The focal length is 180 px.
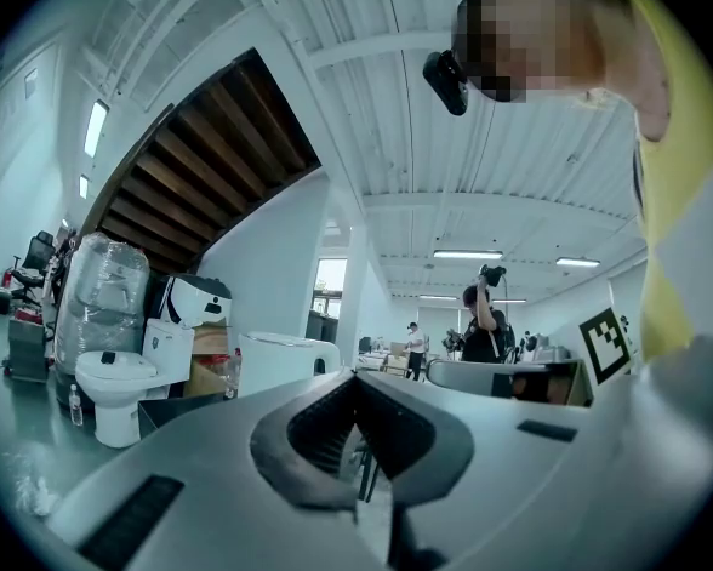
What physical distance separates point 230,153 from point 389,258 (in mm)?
3449

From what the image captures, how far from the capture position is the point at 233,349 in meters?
1.485

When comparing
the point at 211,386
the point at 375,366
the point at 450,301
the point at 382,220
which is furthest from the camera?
the point at 450,301

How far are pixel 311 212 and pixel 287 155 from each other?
0.654m

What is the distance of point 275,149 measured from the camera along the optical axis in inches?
57.97

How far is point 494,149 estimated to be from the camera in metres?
1.331

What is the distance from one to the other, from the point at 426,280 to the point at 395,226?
1997 mm

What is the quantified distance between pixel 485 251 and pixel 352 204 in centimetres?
227.1

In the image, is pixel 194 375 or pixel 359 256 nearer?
pixel 194 375

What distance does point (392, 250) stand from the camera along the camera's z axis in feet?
12.605

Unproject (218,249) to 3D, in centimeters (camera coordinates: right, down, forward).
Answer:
(-174.4, -45.3, 196.2)

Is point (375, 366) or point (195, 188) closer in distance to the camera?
point (195, 188)

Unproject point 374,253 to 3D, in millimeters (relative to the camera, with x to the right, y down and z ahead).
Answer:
(351, -629, 3594)

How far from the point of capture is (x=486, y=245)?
2.989 m

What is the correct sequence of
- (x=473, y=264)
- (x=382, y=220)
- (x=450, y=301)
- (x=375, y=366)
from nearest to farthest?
(x=375, y=366)
(x=382, y=220)
(x=473, y=264)
(x=450, y=301)

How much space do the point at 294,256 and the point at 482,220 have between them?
8.874 ft

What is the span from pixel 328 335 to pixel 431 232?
2.377m

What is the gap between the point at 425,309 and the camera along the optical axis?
4.753 metres

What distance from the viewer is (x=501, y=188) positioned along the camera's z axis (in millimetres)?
1764

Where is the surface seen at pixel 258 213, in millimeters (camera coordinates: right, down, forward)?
(-1177, -861, 1954)

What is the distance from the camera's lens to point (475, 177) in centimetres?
173.5

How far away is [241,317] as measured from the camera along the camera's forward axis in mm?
1569

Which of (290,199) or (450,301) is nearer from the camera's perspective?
(290,199)
